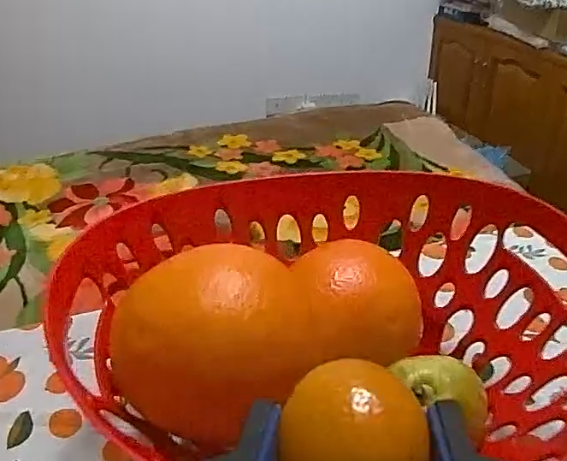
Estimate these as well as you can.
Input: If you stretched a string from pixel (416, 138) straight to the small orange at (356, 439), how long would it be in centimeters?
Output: 135.5 cm
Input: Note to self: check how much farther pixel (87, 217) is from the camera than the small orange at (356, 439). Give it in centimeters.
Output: 94.9 cm
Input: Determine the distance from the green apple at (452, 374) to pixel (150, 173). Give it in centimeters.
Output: 109.1 cm
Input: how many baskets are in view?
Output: There is one basket.
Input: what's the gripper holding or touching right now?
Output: A round orange fruit.
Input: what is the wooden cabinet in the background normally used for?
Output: It's normally used for storing household things.
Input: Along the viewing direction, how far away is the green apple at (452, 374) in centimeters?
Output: 20.3 cm
